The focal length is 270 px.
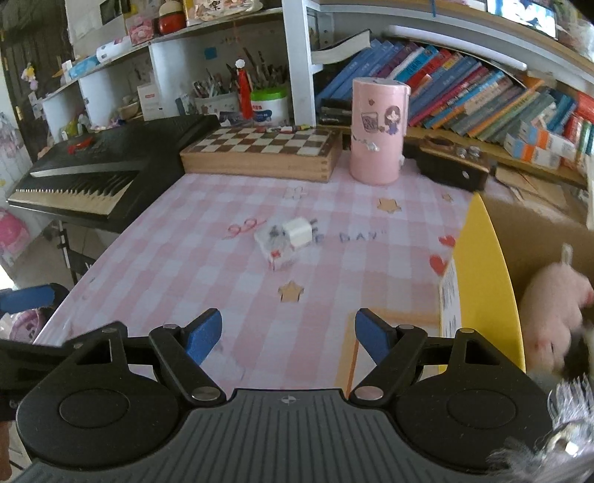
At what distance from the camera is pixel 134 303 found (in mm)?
287

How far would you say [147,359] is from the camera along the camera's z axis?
0.078 m

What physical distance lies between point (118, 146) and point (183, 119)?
0.628ft

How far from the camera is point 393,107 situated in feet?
1.111

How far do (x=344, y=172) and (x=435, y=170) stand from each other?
0.163m

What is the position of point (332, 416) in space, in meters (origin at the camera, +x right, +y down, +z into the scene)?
(0.010, 0.035, 0.050)

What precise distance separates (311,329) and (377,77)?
52.4 cm

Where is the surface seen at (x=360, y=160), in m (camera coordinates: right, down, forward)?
(0.117, -0.135, 0.412)

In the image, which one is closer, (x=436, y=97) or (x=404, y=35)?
(x=404, y=35)

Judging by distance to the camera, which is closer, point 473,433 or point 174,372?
point 473,433

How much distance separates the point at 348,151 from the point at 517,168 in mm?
401

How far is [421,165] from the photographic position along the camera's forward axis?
1.402 ft

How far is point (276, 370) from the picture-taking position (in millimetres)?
221

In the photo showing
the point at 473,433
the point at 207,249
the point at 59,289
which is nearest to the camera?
the point at 473,433

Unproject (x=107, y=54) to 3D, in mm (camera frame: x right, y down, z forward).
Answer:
(-563, -602, 576)

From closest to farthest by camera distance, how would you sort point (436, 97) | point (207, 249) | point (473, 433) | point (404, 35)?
point (473, 433)
point (207, 249)
point (404, 35)
point (436, 97)

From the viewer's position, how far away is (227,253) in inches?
13.20

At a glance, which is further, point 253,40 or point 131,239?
point 253,40

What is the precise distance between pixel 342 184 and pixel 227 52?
0.651 m

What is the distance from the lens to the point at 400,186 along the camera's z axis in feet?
1.371

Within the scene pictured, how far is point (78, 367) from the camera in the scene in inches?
2.13

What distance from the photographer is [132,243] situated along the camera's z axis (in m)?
0.372

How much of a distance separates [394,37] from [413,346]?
2.018 ft
